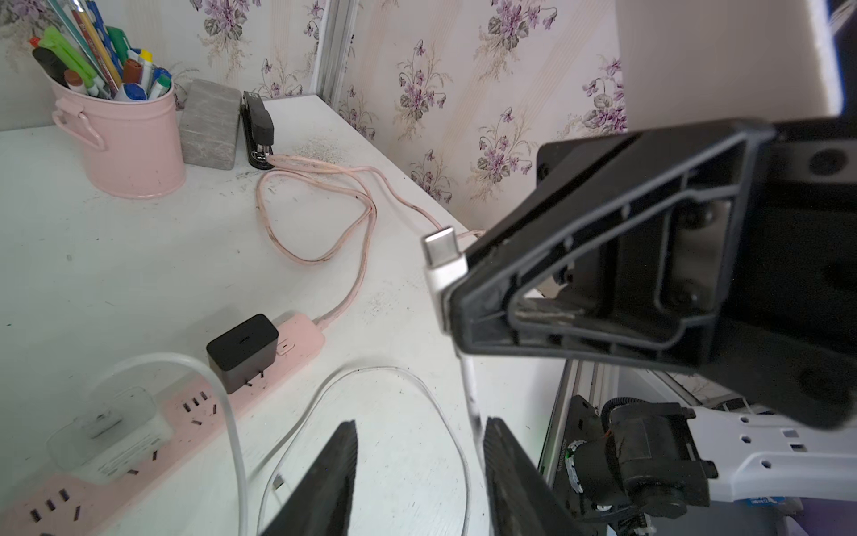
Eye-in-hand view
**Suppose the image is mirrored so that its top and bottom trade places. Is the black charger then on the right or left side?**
left

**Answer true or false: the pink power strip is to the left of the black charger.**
true

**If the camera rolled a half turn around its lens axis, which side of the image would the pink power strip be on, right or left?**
right

